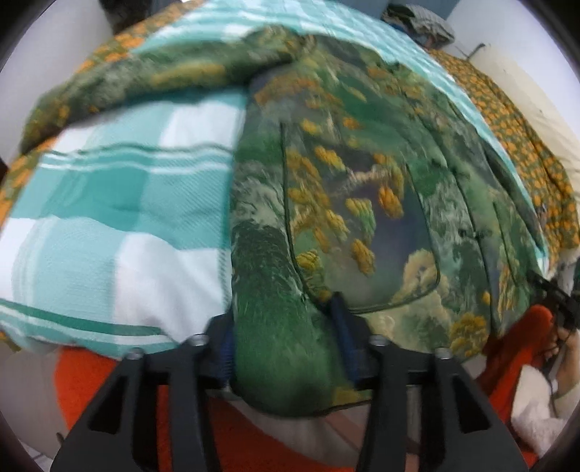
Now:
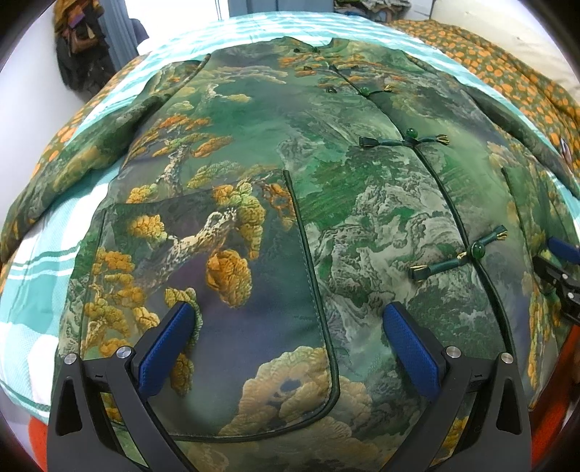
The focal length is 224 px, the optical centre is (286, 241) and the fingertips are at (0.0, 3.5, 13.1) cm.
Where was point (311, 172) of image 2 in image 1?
[415, 168]
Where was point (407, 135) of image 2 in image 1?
[452, 167]
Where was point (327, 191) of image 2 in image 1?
[423, 180]
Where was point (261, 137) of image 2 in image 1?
[385, 134]
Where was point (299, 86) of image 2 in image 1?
[391, 103]
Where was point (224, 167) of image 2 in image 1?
[369, 143]
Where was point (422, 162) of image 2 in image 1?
[457, 185]
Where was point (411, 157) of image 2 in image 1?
[454, 179]
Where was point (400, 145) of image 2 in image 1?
[449, 170]
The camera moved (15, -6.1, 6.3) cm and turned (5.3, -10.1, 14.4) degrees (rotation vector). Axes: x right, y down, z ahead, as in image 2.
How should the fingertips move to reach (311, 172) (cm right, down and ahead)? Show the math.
Match in image 1: (415, 168)
Lens distortion: too large to triangulate
Estimated depth: about 14.6 cm
Right of the camera: about 1.7 cm
Down from the camera: about -4.7 cm
From the fingertips = (right, down, depth) - fingertips = (1.7, -4.7, 14.6) - (0.0, 3.5, 13.1) = (1.7, -8.2, 1.5) cm
Between the fingers? no
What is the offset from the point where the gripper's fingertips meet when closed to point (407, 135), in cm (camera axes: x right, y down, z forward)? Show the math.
Match in image 1: (452, 167)
Lens distortion: too large to triangulate
Estimated depth: about 15.6 cm
Right of the camera: about 10.4 cm
Down from the camera: about -9.1 cm
From the fingertips = (right, down, depth) - fingertips = (10.4, -9.1, 15.6) - (0.0, 3.5, 13.1) = (10.4, -12.6, 2.5) cm
Between the fingers? no
